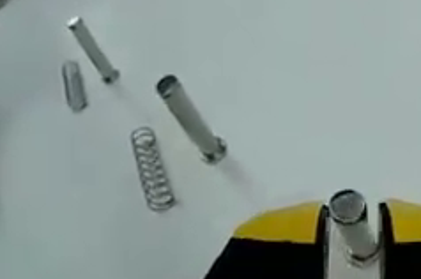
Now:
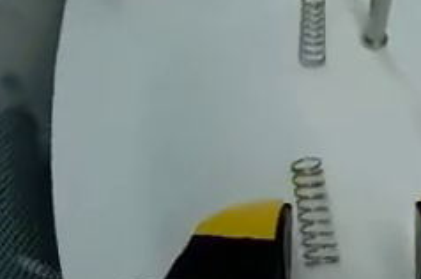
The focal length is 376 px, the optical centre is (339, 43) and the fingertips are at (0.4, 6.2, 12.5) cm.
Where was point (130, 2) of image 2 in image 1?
[8, 210]
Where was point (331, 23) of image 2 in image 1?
[170, 154]
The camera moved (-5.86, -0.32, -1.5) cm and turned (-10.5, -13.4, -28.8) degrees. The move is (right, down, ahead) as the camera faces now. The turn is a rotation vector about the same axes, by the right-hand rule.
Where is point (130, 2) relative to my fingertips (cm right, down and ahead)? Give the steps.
In image 1: (8, 210)
Lens distortion: too large to triangulate
Depth by eye ≈ 24.4 cm
Right of the camera ≈ -15.4 cm
Down from the camera ≈ -3.0 cm
Offset = (right, down, depth) - fingertips = (-15.4, -3.0, 24.4) - (0.4, 6.2, 12.5) = (-15.8, -9.2, 11.9) cm
Between the fingers? no
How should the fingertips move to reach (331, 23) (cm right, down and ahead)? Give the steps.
In image 1: (170, 154)
Lens distortion: too large to triangulate
Depth by eye ≈ 23.8 cm
Right of the camera = (x - centre x) * depth / focal length = (331 - 339) * 23.8 / 376 = -0.5 cm
Down from the camera = (y - centre y) * depth / focal length = (23 - 43) * 23.8 / 376 = -1.3 cm
Offset = (right, down, depth) - fingertips = (-0.5, -1.3, 23.8) - (0.4, 6.2, 12.5) = (-0.9, -7.5, 11.3) cm
Between the fingers? no
